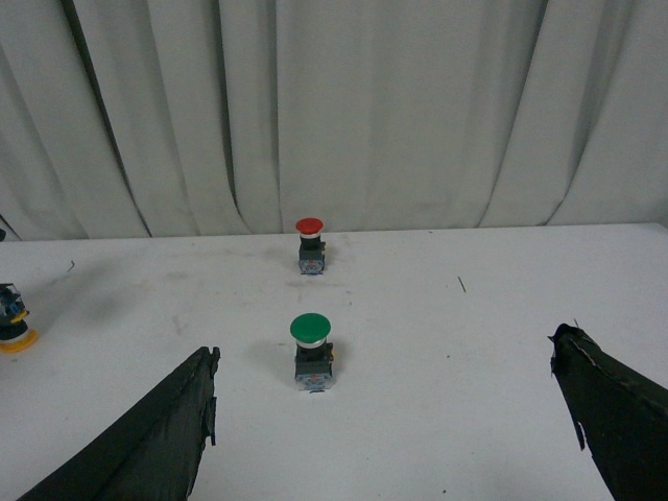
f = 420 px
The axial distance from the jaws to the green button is 22.7 cm.
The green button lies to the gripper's left.
